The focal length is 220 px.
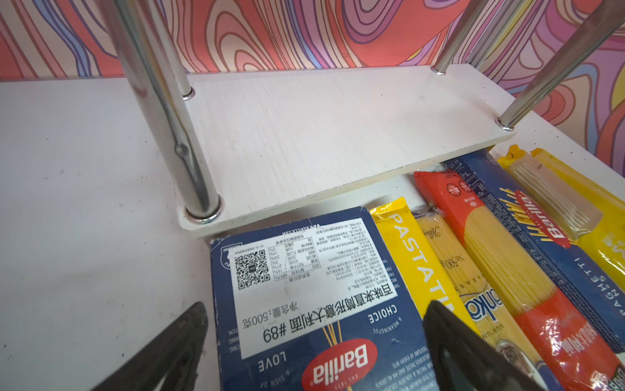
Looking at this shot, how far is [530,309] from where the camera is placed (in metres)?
0.234

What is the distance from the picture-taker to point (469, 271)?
24.9 cm

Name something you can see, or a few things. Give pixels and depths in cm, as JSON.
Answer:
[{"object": "wide Barilla box", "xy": [303, 304], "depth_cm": 15.1}, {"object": "shelves", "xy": [321, 135], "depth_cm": 26.9}]

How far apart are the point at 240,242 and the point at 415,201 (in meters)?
0.261

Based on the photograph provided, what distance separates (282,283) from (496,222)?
309 mm

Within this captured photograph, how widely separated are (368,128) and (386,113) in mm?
52

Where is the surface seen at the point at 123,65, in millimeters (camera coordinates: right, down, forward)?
(-83, -51, 94)

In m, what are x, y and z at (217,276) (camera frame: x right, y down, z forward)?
(-0.067, 0.055, 0.152)

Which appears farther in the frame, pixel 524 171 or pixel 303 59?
pixel 303 59

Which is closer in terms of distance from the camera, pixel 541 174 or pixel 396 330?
pixel 396 330

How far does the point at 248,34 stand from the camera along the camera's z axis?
1.416 feet

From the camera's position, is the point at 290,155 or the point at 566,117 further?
the point at 566,117

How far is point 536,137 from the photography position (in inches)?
20.10

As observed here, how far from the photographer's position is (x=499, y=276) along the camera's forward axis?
0.826ft

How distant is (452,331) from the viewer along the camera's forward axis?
0.075 metres

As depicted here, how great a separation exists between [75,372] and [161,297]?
6.6cm

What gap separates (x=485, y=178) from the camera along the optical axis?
33.0 cm

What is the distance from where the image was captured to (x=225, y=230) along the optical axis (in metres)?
0.194
